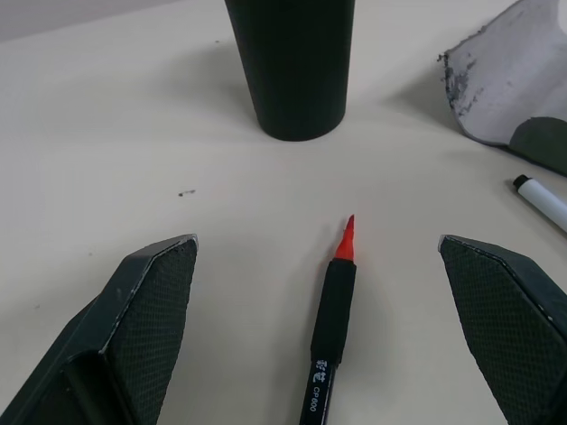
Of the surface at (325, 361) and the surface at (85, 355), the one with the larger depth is the surface at (325, 361).
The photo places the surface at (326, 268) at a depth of 171 mm.
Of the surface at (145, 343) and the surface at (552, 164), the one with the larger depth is the surface at (552, 164).
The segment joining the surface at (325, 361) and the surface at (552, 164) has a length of 169 mm.
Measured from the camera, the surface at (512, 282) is 70 mm away.
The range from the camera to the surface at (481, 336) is 82 mm.
